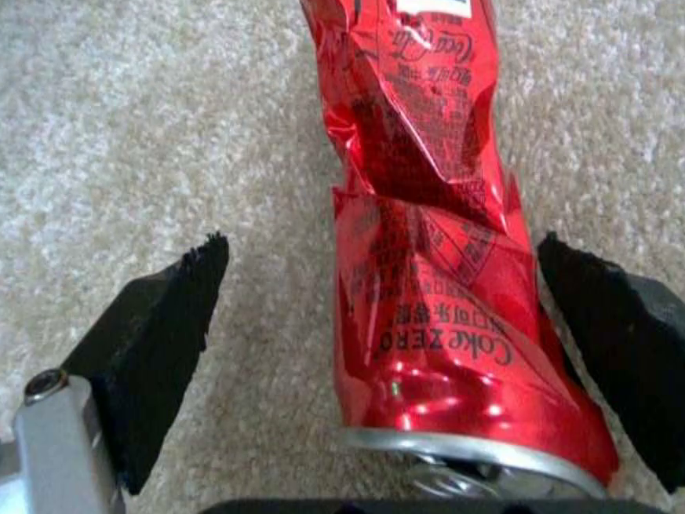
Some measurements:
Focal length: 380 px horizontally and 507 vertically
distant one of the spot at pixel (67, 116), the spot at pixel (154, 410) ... the spot at pixel (67, 116)
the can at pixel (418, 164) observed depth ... 3.5 inches
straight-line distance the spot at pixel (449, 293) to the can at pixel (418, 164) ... 1.0 inches
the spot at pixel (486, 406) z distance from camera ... 2.9 inches
